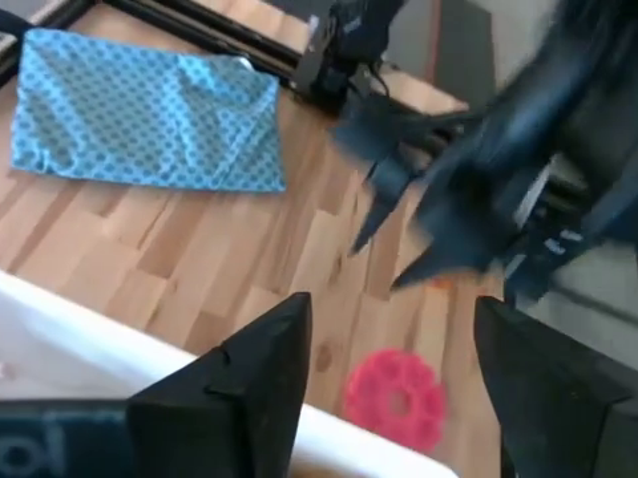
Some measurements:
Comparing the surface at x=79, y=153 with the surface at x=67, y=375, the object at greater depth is the surface at x=79, y=153.
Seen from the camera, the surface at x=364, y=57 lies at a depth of 62.1 cm.
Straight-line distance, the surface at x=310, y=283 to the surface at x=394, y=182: 28.6 cm.
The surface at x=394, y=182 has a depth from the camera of 28.8 cm.
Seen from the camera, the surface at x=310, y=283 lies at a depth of 55.1 cm.
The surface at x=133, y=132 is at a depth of 54.7 cm.
